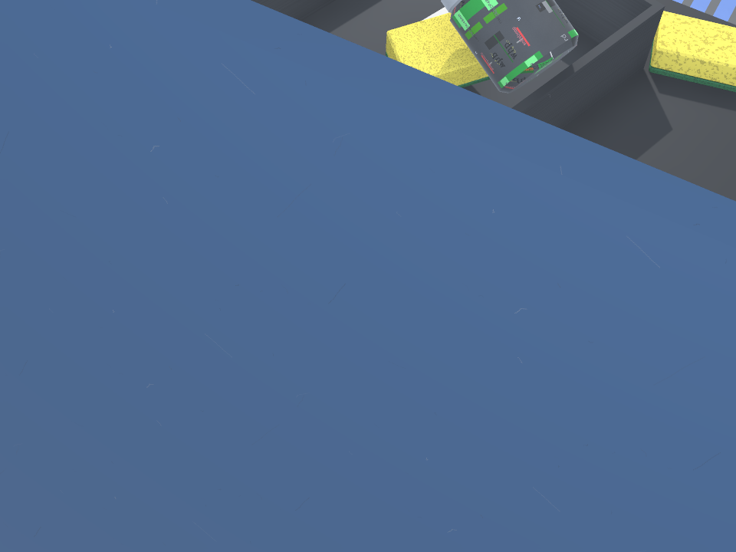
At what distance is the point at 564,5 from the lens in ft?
4.694

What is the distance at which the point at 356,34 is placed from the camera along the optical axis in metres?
1.392

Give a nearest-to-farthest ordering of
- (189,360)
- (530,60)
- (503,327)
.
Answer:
(503,327) < (189,360) < (530,60)

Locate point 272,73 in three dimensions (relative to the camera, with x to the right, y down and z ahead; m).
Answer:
(-0.032, -0.068, 0.511)

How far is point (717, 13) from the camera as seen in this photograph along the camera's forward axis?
268.7 centimetres

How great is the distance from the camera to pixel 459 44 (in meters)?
1.316

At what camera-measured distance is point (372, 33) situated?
139.7 centimetres

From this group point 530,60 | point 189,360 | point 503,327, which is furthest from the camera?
point 530,60

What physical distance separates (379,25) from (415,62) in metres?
0.111

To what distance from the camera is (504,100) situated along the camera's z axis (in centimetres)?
135.9

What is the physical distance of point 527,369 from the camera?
555 mm

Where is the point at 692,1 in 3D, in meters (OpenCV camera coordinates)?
(0.580, -0.490, 2.699)

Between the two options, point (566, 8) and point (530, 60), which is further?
point (566, 8)

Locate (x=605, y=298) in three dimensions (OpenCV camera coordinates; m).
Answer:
(0.080, 0.008, 0.512)

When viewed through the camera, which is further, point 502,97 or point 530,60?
point 502,97

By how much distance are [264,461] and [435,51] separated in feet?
2.302

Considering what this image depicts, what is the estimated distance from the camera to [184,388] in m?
0.667

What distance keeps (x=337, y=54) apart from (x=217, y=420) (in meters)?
0.223

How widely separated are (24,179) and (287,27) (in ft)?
0.519

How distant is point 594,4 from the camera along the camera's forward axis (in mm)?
1404

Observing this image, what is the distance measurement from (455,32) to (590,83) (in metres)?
0.127

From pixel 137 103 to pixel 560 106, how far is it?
79.8cm

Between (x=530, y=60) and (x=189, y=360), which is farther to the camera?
(x=530, y=60)
